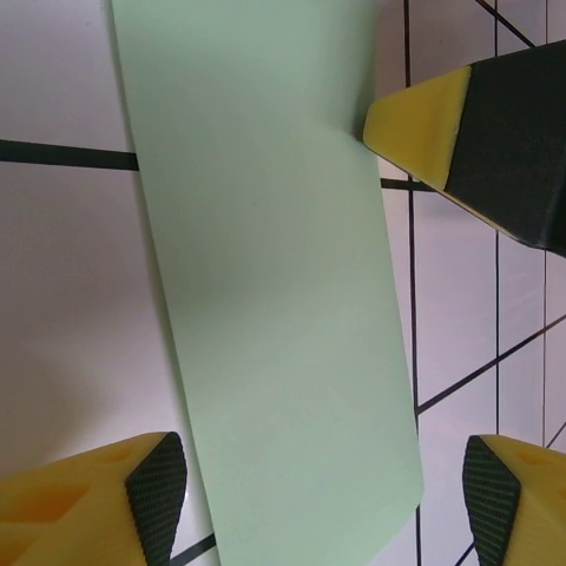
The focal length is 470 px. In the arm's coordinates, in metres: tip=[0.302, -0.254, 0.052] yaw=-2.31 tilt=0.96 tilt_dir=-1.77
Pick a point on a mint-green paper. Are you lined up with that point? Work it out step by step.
Mint-green paper: pixel (247, 91)
Where the gripper would land if it went straight down: (196, 414)
Offset right in the image ≈ 0.017 m
Offset up in the image ≈ 0.087 m
Image right, in the arm's axes = (cos(yaw), sin(yaw)) = (cos(-2.31), sin(-2.31)) = (-0.674, -0.739)
Image up, in the arm's axes = (-sin(yaw), cos(yaw)) = (0.739, -0.674)
Move = offset right * image right + offset up * image up = 0.017 * (-0.674, -0.739) + 0.087 * (0.739, -0.674) = (0.053, -0.071) m
Target = tip + move = (0.302, -0.254) + (0.053, -0.071) = (0.355, -0.325) m
Length of the move = sqrt(0.053^2 + (-0.071)^2) = 0.089 m
Lined up (within 0.02 m)? 0.089 >= 0.02, so no
